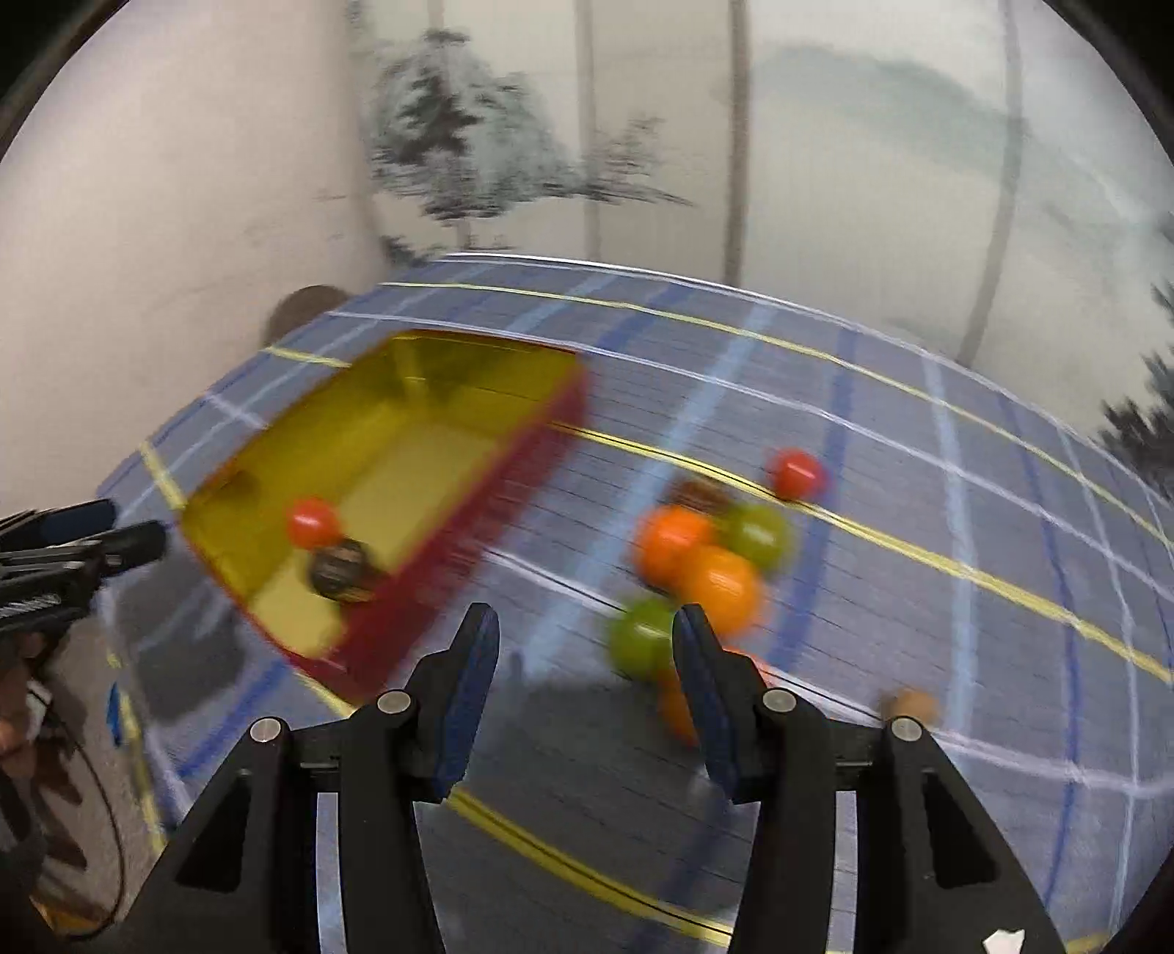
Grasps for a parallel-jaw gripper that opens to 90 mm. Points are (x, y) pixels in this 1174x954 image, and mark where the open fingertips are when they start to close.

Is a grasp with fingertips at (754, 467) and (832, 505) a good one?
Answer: Yes

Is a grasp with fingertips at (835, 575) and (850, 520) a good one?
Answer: No

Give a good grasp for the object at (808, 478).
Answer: [[748, 462], [837, 517]]

